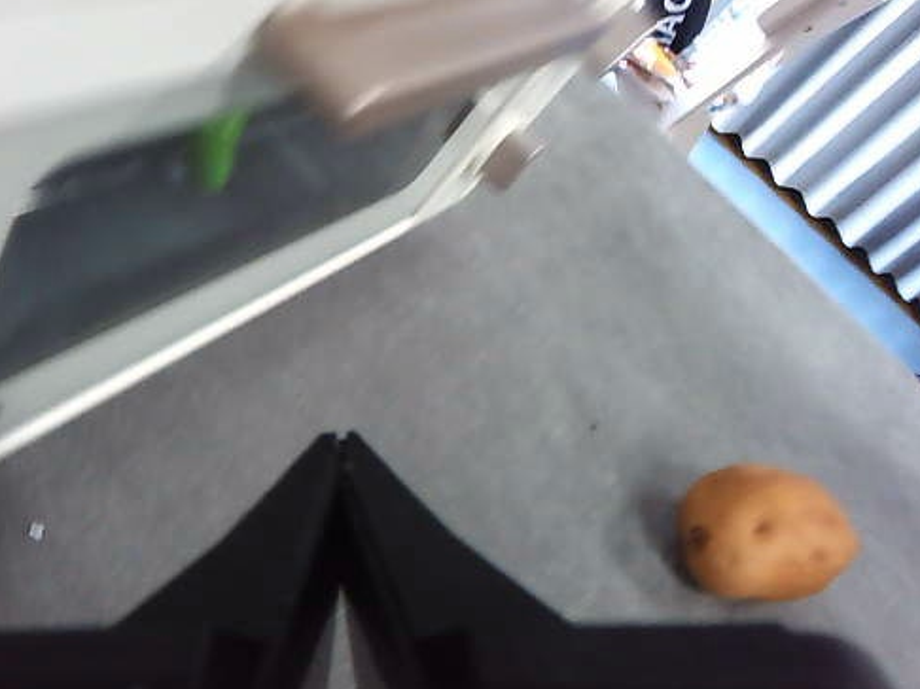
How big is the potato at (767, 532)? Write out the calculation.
Actual size ≈ 8.7 cm
Endpoints: (676, 532), (856, 532)
Size in pixels = 856 - 676 = 180 px
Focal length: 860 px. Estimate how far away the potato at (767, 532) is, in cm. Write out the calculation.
Distance = focal length · actual size / size in pixels = 860 · 8.7 / 180 = 41.6 cm
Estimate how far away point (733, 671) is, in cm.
5.3
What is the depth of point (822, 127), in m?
2.91
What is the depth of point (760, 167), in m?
3.10
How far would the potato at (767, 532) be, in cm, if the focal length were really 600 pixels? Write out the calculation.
Distance = focal length · actual size / size in pixels = 600 · 8.7 / 180 = 29.0 cm
